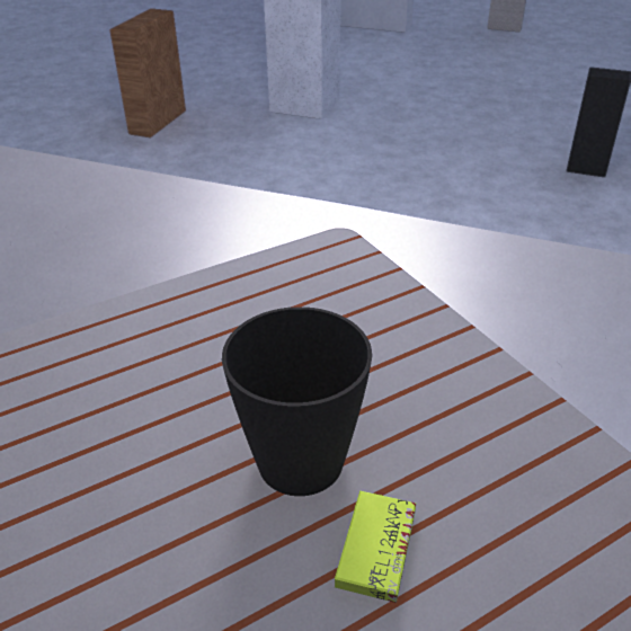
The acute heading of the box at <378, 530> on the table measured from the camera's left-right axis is 74 degrees.
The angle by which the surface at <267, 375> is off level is 81 degrees.
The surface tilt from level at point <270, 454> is 80 degrees.
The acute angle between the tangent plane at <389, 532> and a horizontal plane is 0 degrees.
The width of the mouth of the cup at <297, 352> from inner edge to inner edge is 67 millimeters.
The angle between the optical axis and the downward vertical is 52 degrees.
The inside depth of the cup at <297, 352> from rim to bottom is 76 millimeters.
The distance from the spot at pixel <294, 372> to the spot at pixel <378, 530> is 93 millimeters.
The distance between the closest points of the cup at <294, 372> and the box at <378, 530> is 15 millimeters.
